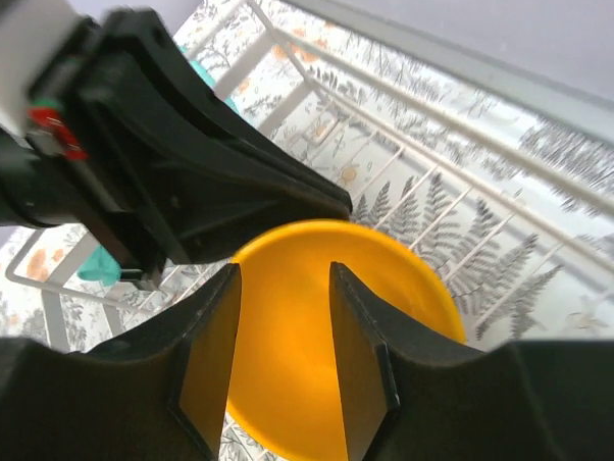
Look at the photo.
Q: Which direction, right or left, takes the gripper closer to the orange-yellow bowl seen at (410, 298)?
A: Right
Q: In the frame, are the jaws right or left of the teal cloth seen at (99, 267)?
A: Right
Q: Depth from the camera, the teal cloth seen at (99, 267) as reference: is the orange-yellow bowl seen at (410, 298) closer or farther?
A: Closer
